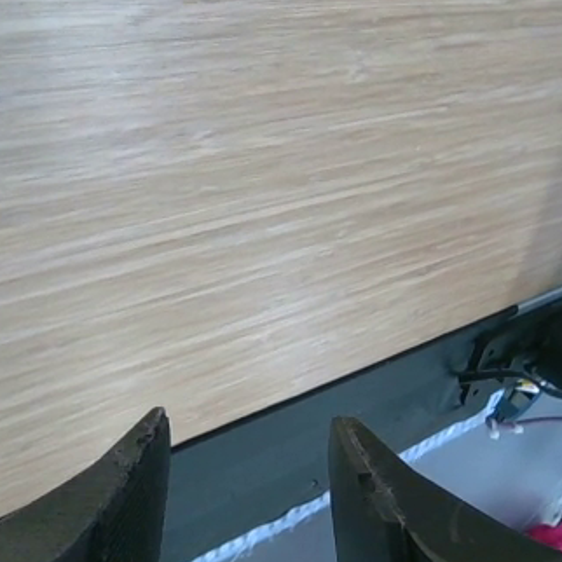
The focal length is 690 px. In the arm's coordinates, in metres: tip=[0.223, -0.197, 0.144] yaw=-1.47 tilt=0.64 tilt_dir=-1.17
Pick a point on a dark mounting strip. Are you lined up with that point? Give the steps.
Dark mounting strip: at (267, 456)
Going straight down, the gripper lands at: (27, 183)
Error right in the picture ~ 0.105 m
Error up in the picture ~ -0.217 m
Picture right, in the arm's axes = (cos(yaw), sin(yaw)) = (cos(-1.47), sin(-1.47)) = (0.101, -0.995)
Picture up, in the arm's axes = (-sin(yaw), cos(yaw)) = (0.995, 0.101)
Move = error right * picture right + error up * picture up = 0.105 * (0.101, -0.995) + (-0.217) * (0.995, 0.101) = (-0.205, -0.126) m
Target = tip + move = (0.223, -0.197) + (-0.205, -0.126) = (0.018, -0.323) m
Distance to move = sqrt((-0.205)**2 + (-0.126)**2) = 0.241 m
Lined up (within 0.02 m)? 0.241 >= 0.02, so no
